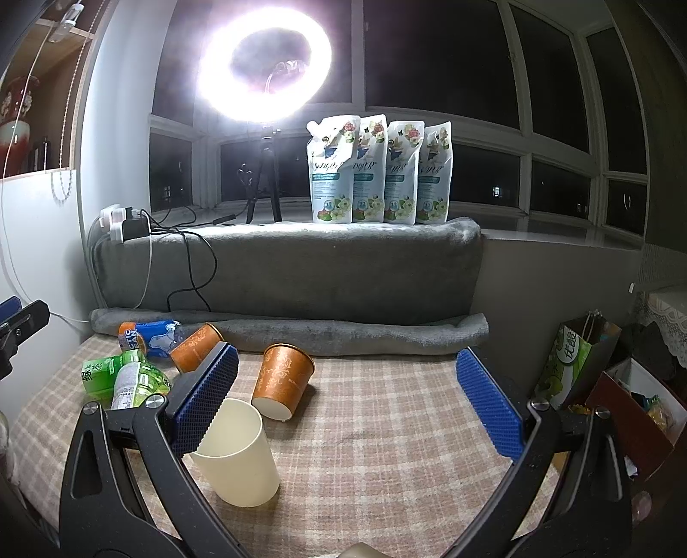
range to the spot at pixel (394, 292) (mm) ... 448
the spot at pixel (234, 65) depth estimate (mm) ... 400
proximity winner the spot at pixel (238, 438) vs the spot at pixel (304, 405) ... spot at pixel (238, 438)
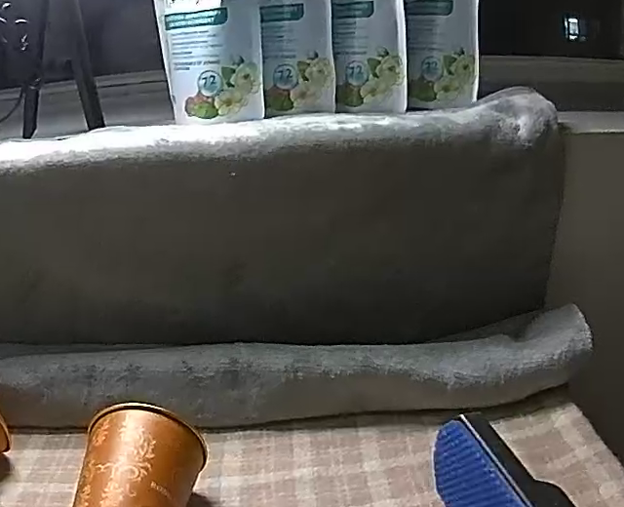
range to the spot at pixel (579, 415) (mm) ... 408
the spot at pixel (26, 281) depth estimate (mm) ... 419
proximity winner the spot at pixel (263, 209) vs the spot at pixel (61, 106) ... spot at pixel (263, 209)
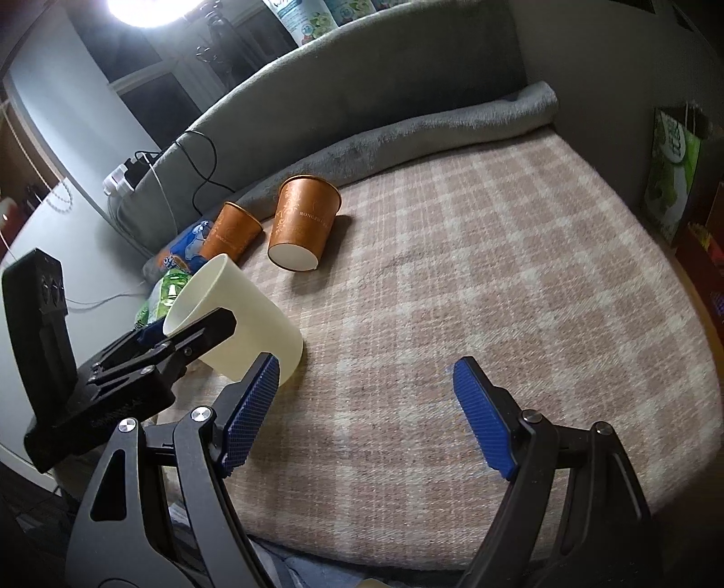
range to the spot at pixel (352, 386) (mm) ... 188
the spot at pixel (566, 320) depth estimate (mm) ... 144
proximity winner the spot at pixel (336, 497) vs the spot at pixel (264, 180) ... spot at pixel (336, 497)
